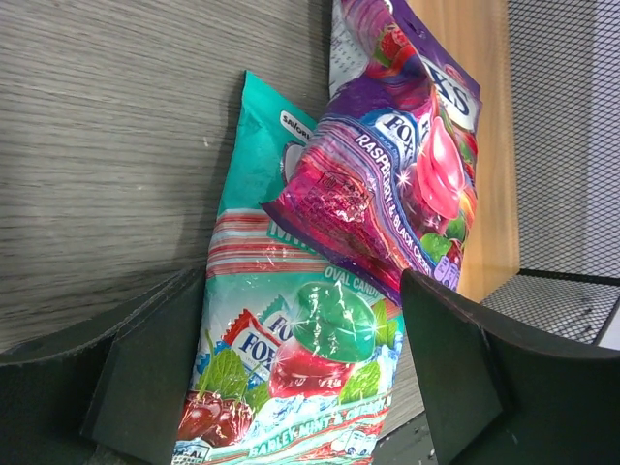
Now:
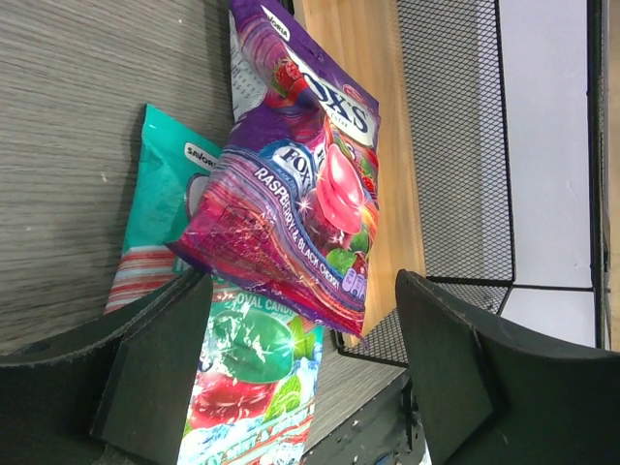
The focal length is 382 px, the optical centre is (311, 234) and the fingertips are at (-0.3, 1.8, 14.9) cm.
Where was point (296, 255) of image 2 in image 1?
[392, 232]
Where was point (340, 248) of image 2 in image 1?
[435, 233]
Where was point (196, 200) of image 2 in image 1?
[292, 165]
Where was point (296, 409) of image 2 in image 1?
[373, 397]
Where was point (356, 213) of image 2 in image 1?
[454, 197]
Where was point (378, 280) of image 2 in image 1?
[469, 272]
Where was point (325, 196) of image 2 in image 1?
[424, 173]
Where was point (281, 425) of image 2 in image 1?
[356, 411]
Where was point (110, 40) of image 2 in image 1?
[217, 6]
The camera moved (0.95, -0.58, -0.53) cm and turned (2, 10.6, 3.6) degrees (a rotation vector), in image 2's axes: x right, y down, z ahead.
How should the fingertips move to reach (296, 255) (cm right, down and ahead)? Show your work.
In image 1: (392, 232)
Lens distortion: small
Corrected for the turn = (392, 232) rotated by (-2, -10.6, -3.6) degrees = (320, 242)
Parallax in x = 320 - 296 = 24 px
Pixels from centre = 320 - 311 = 9 px
Depth = (focal length * move right - pixels from centre * move ahead) / parallax = (382 * 0.95 - 9 * (-0.53)) / 24 = (362.9 - (-4.77)) / 24 = 367.67 / 24 = 15.3 cm
Right of the camera = (x - centre x) * depth / focal length = (296 - 311) * 15.3 / 382 = -0.6 cm
Down from the camera = (y - centre y) * depth / focal length = (255 - 234) * 15.3 / 382 = 0.8 cm
Offset = (right, down, depth) - fingertips = (-0.6, 0.8, 15.3) - (-0.3, 1.8, 14.9) = (-0.3, -1.0, 0.4) cm
Is that point where the fingertips would close? maybe
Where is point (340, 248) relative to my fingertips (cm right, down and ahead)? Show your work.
In image 1: (435, 233)
Lens distortion: small
Corrected for the turn = (435, 233) rotated by (-2, -10.6, -3.6) degrees = (361, 241)
Parallax in x = 361 - 340 = 21 px
Pixels from centre = 361 - 311 = 50 px
Depth = (focal length * move right - pixels from centre * move ahead) / parallax = (382 * 0.95 - 50 * (-0.53)) / 21 = (362.9 - (-26.5)) / 21 = 389.4 / 21 = 18.5 cm
Right of the camera = (x - centre x) * depth / focal length = (340 - 311) * 18.5 / 382 = 1.4 cm
Down from the camera = (y - centre y) * depth / focal length = (248 - 234) * 18.5 / 382 = 0.7 cm
Offset = (right, down, depth) - fingertips = (1.4, 0.7, 18.5) - (-0.3, 1.8, 14.9) = (1.7, -1.1, 3.6) cm
Is that point where the fingertips would close? no
